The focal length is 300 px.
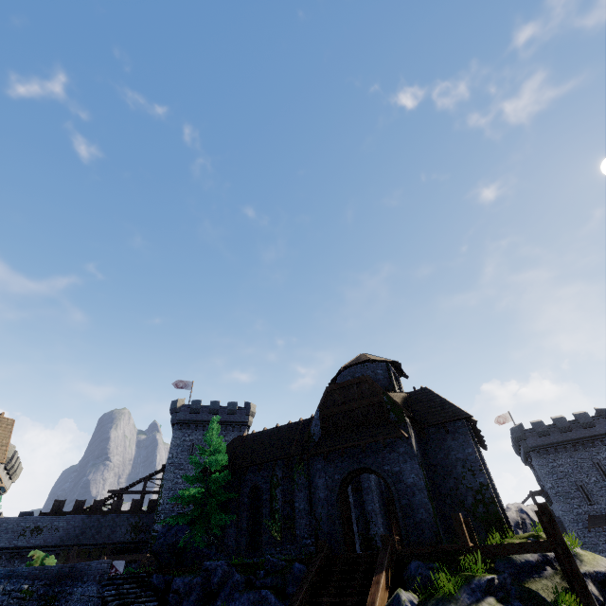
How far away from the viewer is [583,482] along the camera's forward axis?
120ft

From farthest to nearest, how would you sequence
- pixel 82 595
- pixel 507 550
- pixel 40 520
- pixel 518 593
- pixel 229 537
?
pixel 40 520 → pixel 229 537 → pixel 82 595 → pixel 507 550 → pixel 518 593

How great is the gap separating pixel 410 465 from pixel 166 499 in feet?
109

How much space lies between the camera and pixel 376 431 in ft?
56.9

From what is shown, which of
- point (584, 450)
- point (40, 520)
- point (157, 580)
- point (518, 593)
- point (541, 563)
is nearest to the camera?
point (518, 593)

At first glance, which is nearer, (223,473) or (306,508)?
(306,508)

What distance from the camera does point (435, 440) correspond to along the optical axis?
733 inches

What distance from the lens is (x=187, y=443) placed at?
132 feet

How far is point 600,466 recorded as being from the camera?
36688mm

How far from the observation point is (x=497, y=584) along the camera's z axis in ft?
32.0

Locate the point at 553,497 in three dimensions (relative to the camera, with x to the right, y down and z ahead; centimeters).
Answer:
(3094, 2404, 3744)

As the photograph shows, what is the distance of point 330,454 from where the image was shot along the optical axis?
60.1 feet

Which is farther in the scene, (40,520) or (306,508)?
(40,520)

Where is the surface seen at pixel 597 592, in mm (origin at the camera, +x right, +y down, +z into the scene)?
(11339, 11121, 11648)

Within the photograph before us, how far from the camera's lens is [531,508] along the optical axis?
2155 centimetres

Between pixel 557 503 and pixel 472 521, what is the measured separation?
3330cm

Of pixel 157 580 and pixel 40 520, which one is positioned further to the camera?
pixel 40 520

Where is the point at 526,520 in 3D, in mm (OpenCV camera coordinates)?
(14931, 14489, 20203)

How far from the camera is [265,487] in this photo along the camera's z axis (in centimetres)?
2244

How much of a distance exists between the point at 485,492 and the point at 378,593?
9.41 meters

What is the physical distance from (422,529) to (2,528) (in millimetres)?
42675

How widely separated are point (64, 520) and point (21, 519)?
405 cm

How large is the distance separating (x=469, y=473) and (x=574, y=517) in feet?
109
